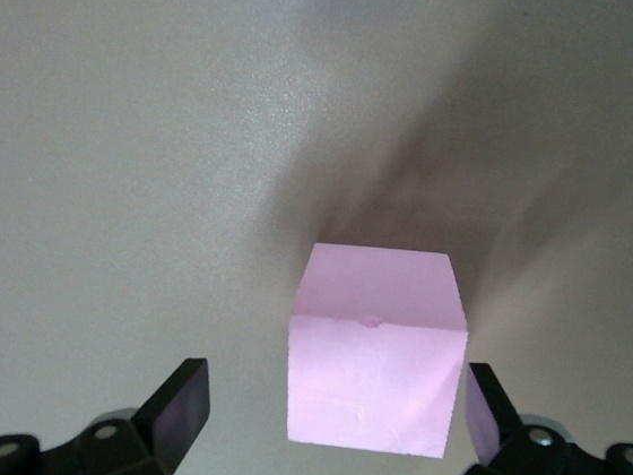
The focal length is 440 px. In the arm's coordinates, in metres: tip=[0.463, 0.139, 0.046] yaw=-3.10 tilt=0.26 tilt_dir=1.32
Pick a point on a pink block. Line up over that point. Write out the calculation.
Pink block: pixel (376, 347)
Where the gripper would land: (337, 384)
Gap right in the image ~ 0.016 m
Gap up in the image ~ 0.019 m
Image right, in the arm's axes = (cos(yaw), sin(yaw)) = (cos(-3.10), sin(-3.10)) = (-0.999, -0.042)
Image up, in the arm's axes = (-sin(yaw), cos(yaw)) = (0.042, -0.999)
Move = gap right * image right + gap up * image up = 0.016 * (-0.999, -0.042) + 0.019 * (0.042, -0.999) = (-0.015, -0.020) m
Target = tip + move = (0.463, 0.139) + (-0.015, -0.020) = (0.448, 0.119) m
Length of the move = sqrt((-0.015)**2 + (-0.020)**2) = 0.025 m
Already lined up (within 0.02 m)? 0.025 >= 0.02, so no
